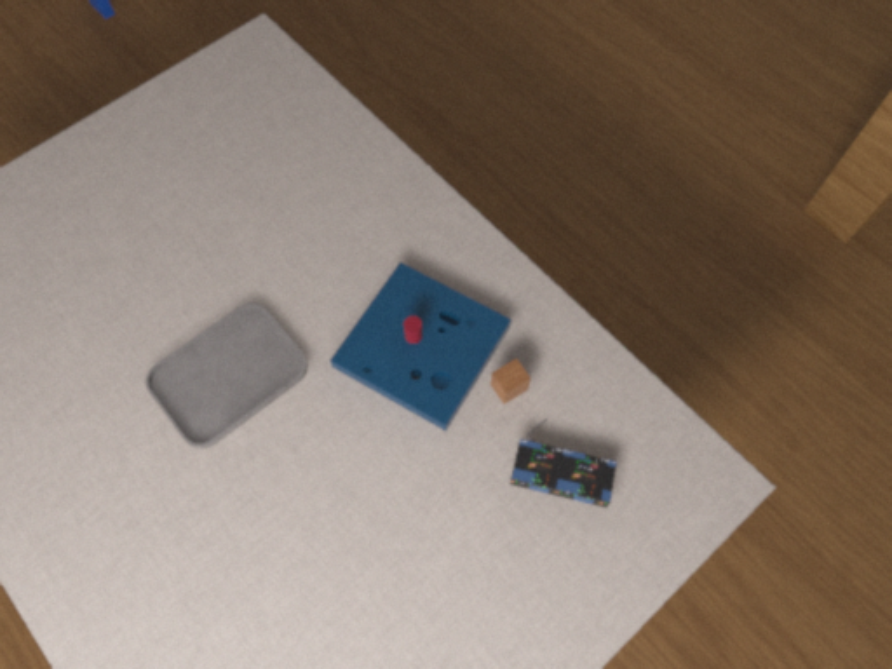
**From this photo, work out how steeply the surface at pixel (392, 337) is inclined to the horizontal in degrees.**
~0 deg

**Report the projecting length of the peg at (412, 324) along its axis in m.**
~0.040 metres

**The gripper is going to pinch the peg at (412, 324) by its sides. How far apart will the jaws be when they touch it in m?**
~0.027 metres

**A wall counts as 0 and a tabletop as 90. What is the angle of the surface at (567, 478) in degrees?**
~90 deg

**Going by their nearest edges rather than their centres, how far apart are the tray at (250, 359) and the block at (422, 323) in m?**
~0.038 metres

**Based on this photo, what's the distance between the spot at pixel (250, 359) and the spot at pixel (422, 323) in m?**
~0.274 metres

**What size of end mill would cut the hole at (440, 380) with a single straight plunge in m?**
~0.030 metres

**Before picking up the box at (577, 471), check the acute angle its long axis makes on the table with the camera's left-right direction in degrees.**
~14 deg

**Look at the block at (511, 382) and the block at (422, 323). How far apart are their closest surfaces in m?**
~0.020 metres

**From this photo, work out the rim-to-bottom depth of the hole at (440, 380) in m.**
~0.012 metres

